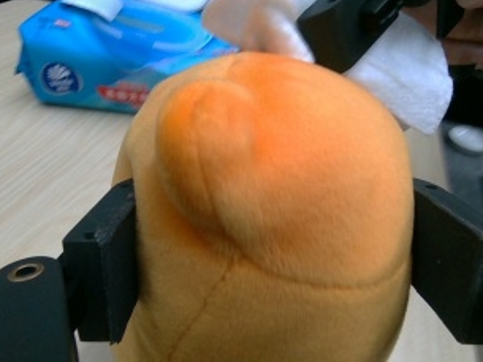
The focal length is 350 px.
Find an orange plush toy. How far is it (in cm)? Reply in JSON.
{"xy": [263, 160], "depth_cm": 6.6}
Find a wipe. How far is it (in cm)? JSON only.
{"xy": [252, 11], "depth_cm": 9.9}
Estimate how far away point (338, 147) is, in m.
0.068
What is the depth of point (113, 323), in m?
0.069
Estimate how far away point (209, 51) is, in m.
0.303
